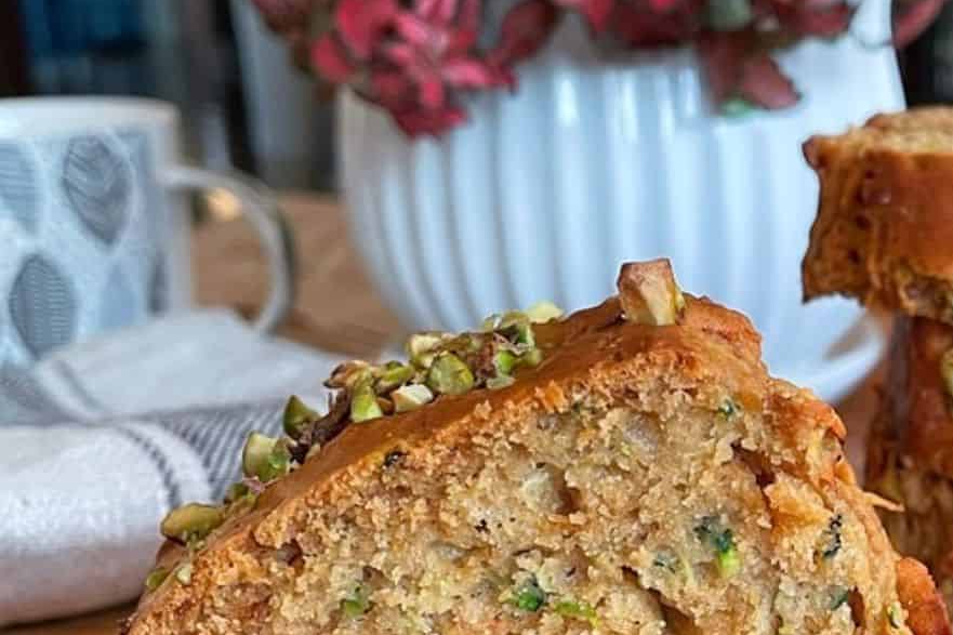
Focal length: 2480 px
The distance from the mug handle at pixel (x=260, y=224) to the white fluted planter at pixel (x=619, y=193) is 142 millimetres.
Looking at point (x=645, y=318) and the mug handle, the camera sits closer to point (x=645, y=318).
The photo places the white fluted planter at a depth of 608 millimetres.
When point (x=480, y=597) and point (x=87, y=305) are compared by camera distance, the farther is point (x=87, y=305).
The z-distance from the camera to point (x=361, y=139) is 635 millimetres.
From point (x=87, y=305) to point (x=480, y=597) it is 267 millimetres.
